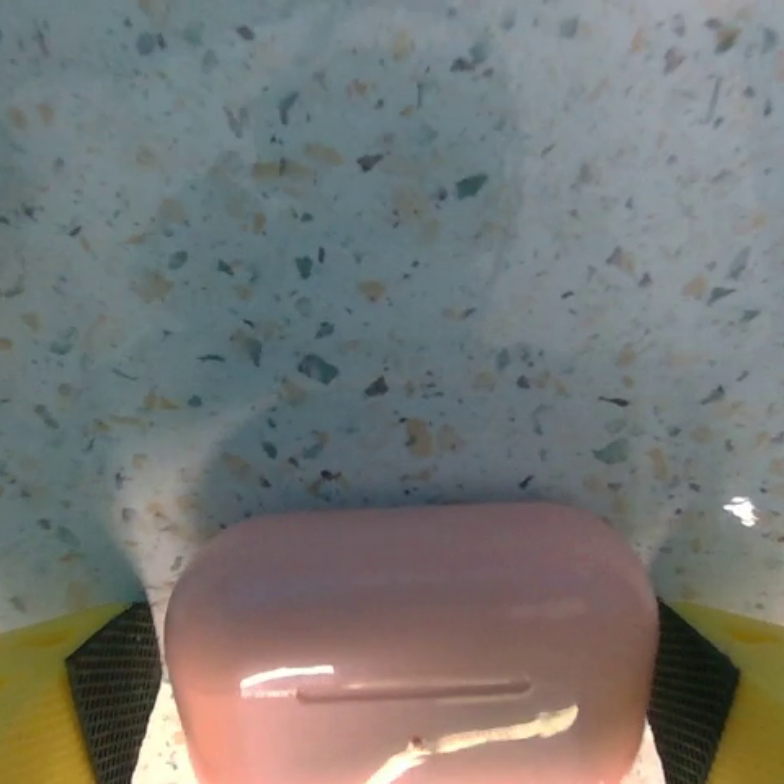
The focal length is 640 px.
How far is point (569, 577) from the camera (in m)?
0.07
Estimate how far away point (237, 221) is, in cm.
7.4
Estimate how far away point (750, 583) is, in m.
0.09
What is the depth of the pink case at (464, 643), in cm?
7.5
